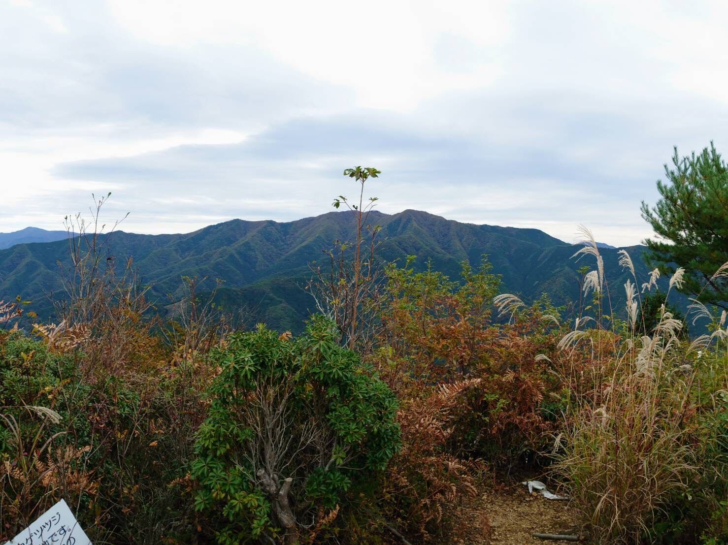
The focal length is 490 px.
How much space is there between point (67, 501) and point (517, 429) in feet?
13.6

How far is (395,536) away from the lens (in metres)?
3.73

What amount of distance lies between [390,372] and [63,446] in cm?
252

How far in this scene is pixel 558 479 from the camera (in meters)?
5.17

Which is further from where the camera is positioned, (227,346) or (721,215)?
(721,215)

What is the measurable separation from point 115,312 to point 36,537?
150 inches

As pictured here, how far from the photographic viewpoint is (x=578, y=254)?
4254 millimetres

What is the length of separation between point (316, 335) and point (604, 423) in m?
2.13

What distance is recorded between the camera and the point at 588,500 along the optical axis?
3521 millimetres

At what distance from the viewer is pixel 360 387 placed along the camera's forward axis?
3123 mm

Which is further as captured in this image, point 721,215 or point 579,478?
point 721,215

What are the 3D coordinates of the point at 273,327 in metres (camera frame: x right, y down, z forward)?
(-9.76, 5.87, 52.66)

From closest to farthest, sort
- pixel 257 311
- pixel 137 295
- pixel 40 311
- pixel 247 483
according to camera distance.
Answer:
pixel 247 483
pixel 137 295
pixel 257 311
pixel 40 311

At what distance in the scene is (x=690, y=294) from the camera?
13.7m

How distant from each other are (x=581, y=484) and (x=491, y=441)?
5.74ft

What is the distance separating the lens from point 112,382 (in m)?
3.58

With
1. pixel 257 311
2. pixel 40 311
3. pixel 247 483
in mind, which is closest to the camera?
pixel 247 483

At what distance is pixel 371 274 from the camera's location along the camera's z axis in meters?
5.60

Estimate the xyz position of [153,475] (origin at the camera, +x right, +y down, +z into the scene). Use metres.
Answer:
(-1.40, 1.35, 3.27)

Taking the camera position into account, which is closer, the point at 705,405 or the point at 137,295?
the point at 705,405

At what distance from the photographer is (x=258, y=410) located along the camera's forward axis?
3.04 meters

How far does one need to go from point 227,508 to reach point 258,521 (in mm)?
186

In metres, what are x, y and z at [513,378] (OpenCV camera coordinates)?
(1.57, 1.11, 5.12)
